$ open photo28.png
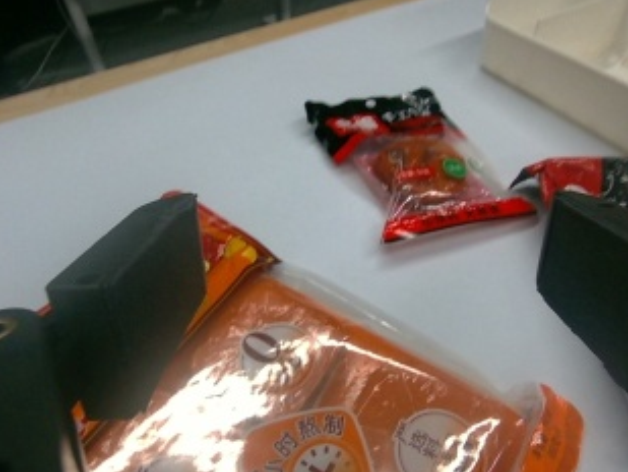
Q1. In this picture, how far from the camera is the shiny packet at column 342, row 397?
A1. 190 mm

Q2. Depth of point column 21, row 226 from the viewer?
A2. 290 mm

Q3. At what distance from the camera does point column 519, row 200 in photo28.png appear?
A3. 279 mm

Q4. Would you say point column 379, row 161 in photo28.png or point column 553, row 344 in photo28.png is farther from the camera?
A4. Point column 379, row 161 in photo28.png

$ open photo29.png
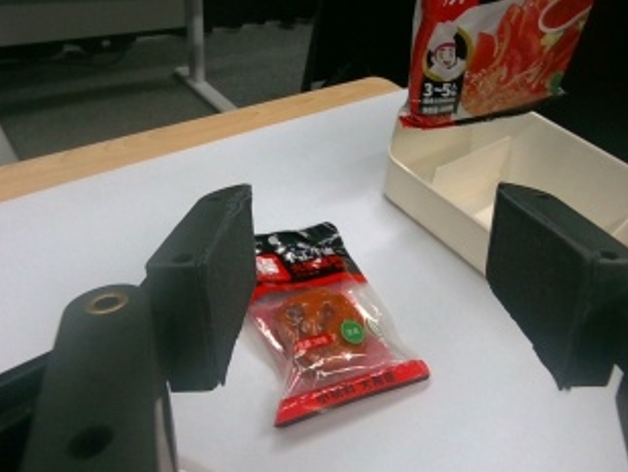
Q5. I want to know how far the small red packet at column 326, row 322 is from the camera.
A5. 294 mm

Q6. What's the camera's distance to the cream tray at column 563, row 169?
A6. 406 mm

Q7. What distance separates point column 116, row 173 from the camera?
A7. 407 mm

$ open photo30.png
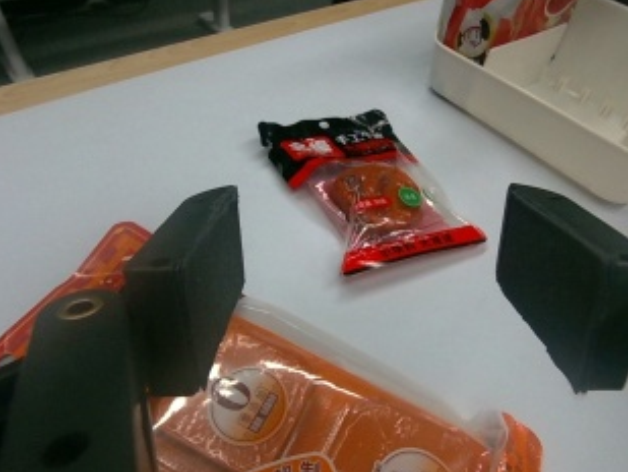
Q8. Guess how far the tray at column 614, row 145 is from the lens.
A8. 298 mm

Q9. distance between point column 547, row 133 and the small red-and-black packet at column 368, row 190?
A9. 164 mm

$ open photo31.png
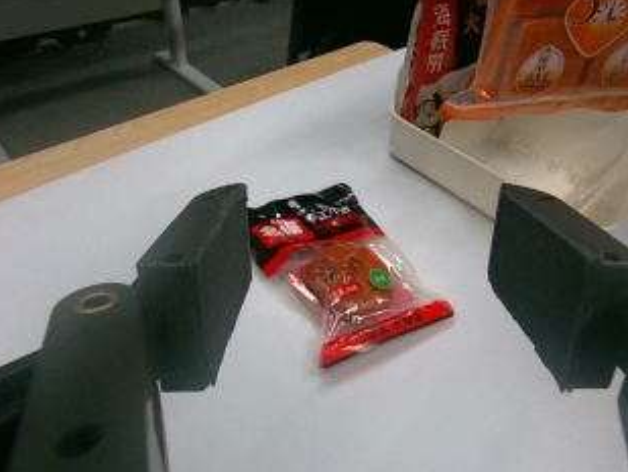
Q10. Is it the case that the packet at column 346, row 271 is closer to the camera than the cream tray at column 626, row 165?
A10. Yes

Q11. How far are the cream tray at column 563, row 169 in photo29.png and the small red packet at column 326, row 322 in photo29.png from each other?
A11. 285 mm

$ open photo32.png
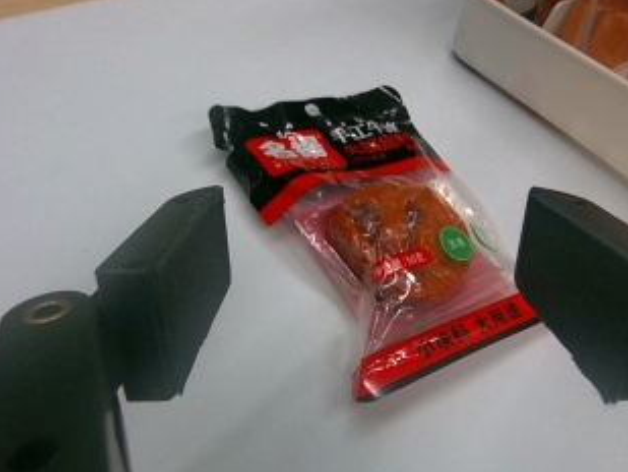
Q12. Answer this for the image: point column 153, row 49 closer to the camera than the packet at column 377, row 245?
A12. No

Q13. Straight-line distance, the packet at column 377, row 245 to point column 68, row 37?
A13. 217 mm

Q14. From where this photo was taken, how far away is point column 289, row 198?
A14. 193 mm

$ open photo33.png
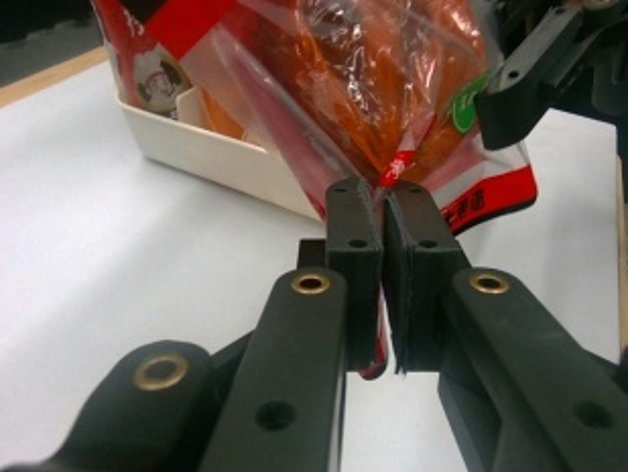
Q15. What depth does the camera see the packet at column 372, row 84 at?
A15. 125 mm

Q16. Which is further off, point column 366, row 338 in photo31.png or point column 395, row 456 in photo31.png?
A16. Point column 366, row 338 in photo31.png

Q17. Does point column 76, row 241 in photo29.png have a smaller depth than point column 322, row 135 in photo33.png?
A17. No

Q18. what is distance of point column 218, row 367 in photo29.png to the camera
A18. 82 mm

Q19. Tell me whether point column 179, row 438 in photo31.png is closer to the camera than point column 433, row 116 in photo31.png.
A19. Yes

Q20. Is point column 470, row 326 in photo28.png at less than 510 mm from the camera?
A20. Yes

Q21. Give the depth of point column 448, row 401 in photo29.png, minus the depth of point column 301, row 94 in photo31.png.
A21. -238 mm

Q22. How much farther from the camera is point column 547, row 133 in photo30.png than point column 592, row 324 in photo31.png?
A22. 264 mm

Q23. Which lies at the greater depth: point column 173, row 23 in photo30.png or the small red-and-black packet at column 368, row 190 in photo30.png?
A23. Point column 173, row 23 in photo30.png

